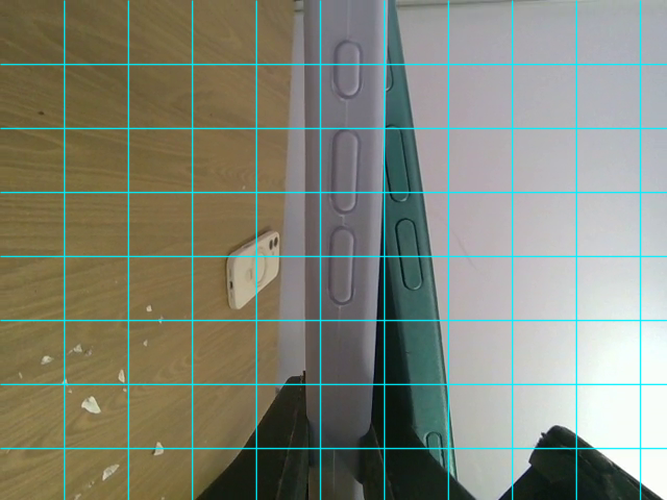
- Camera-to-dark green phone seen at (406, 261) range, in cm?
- 7.5 cm
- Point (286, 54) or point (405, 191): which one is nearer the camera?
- Point (405, 191)
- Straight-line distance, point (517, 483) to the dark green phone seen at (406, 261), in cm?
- 14.2 cm
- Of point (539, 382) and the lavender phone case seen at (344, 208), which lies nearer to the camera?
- The lavender phone case seen at (344, 208)
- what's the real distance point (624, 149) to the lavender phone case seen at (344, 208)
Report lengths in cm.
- 73.7 cm
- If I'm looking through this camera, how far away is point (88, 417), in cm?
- 31.3 cm
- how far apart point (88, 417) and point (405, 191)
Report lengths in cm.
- 34.1 cm
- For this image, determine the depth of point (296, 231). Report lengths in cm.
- 75.1 cm
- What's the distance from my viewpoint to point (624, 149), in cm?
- 62.4 cm
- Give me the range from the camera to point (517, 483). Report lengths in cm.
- 16.4 cm
